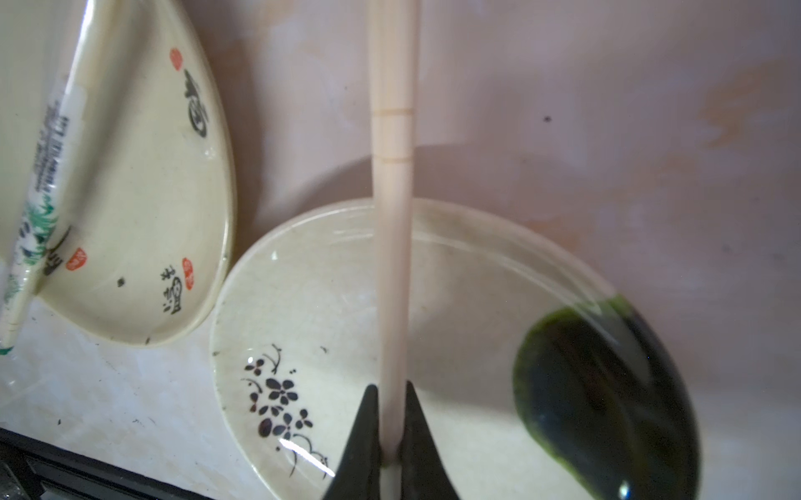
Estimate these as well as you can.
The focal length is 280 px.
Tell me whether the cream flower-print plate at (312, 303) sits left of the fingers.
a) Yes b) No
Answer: a)
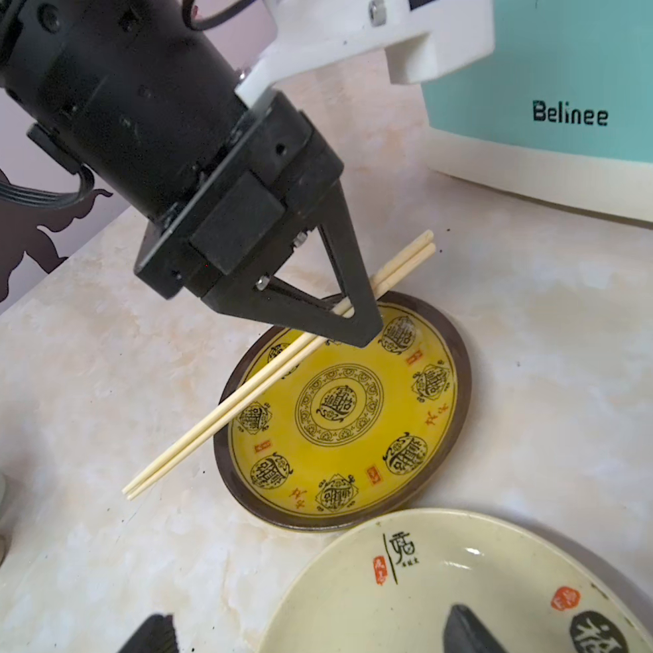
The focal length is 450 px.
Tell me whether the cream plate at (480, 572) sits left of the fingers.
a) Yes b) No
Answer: b)
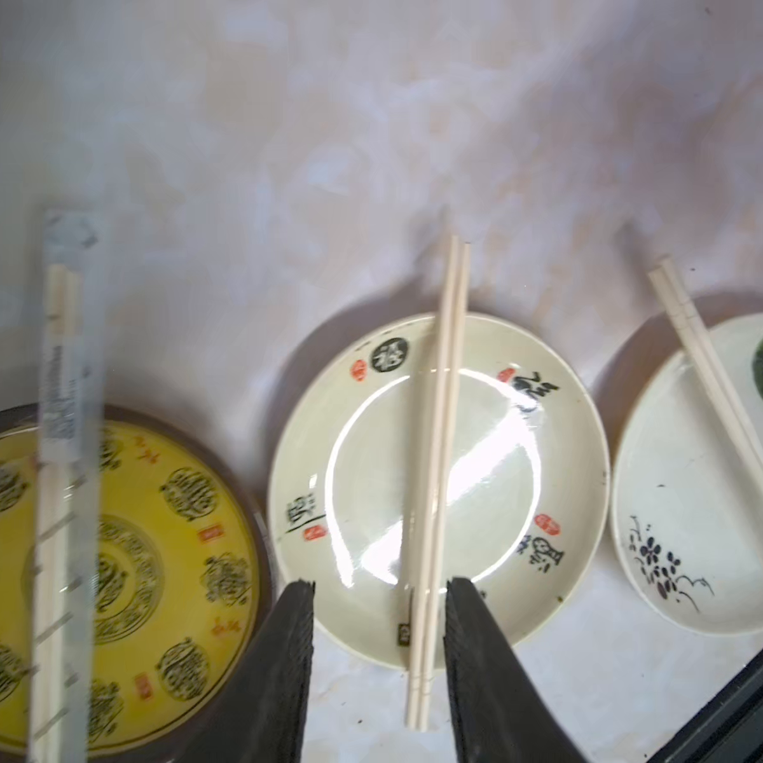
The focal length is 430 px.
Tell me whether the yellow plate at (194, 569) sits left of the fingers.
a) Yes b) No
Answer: a)
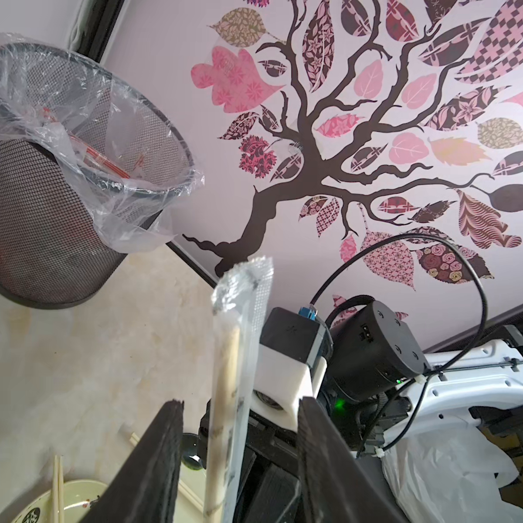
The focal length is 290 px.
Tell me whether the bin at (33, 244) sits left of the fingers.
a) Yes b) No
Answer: a)
